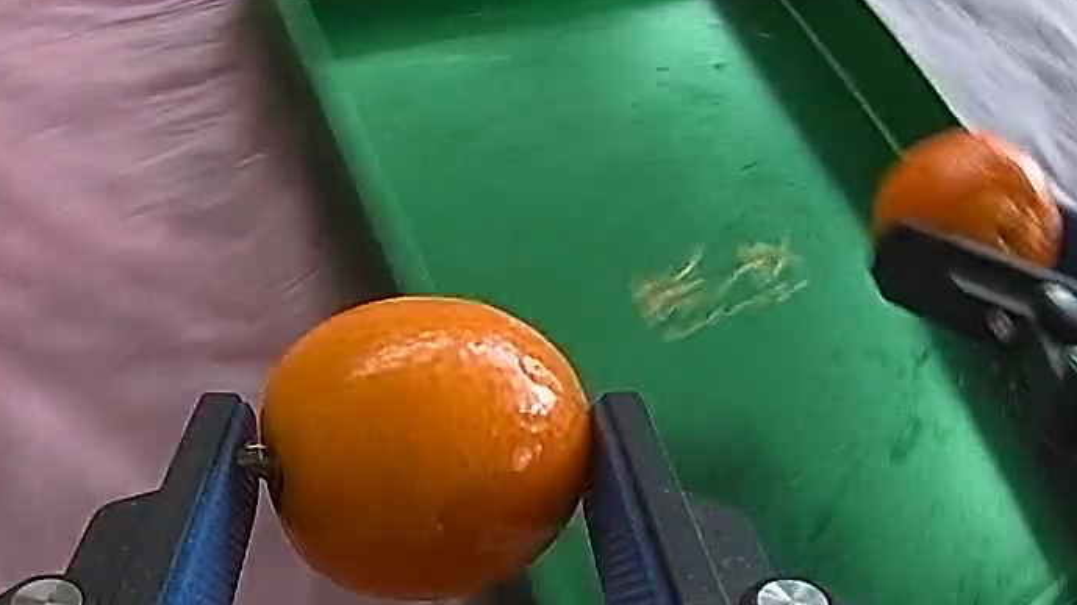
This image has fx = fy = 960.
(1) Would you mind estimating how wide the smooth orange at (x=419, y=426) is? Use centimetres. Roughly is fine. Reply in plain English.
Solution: It's about 4 cm across.
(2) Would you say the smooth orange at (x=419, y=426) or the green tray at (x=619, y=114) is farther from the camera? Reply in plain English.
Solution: That's the green tray.
